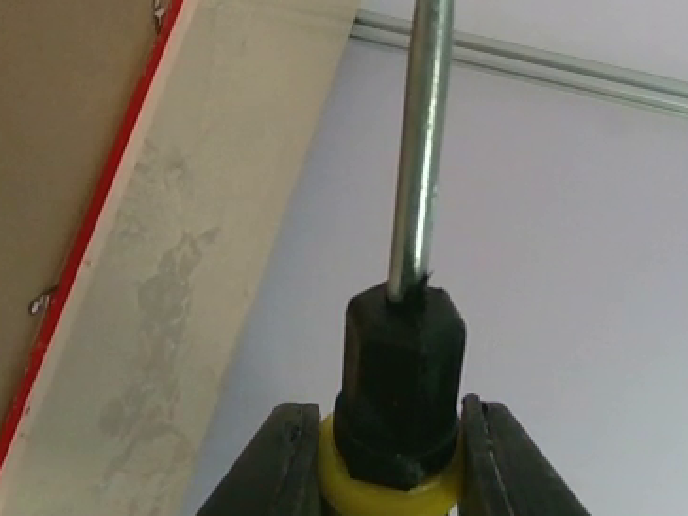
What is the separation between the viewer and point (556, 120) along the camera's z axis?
824 millimetres

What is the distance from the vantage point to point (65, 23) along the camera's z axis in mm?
324

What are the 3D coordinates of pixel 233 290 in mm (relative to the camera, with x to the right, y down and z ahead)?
(-98, 28, 673)

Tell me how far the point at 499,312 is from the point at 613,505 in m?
0.213

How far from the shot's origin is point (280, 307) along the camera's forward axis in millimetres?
798

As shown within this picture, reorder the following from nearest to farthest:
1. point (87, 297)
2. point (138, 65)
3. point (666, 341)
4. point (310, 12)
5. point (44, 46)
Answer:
point (44, 46) → point (138, 65) → point (87, 297) → point (310, 12) → point (666, 341)

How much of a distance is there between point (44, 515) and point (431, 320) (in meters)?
0.445

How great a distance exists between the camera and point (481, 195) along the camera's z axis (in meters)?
0.812

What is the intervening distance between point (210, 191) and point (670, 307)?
0.494 m

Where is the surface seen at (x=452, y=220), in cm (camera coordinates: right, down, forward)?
(12.0, -4.2, 80.8)

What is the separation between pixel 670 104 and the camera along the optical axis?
79.7cm

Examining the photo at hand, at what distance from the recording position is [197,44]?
469 mm

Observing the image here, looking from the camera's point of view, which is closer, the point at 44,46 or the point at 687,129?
the point at 44,46

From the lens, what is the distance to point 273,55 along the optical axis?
0.605 m

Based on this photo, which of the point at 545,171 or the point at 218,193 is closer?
the point at 218,193

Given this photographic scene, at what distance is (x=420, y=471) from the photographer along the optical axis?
85mm

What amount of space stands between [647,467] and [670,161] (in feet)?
1.067

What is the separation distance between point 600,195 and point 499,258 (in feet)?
0.435

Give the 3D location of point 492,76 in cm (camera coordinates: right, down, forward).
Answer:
(17.4, -21.3, 84.5)

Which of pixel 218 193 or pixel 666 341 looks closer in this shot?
pixel 218 193

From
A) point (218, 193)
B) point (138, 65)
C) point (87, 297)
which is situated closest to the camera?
point (138, 65)

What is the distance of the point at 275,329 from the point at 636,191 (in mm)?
419

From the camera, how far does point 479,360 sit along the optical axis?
76.8 centimetres
